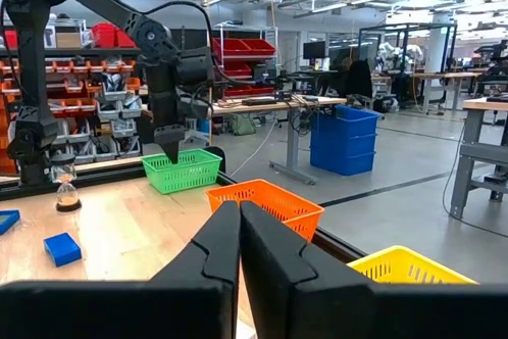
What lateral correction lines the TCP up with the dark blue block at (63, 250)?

Left 0.205 m.

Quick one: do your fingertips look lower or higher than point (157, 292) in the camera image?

Higher.

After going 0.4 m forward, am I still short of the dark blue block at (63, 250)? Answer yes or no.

No.

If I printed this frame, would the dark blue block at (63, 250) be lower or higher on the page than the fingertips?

Lower.

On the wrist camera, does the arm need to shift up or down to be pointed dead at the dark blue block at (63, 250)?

Down.

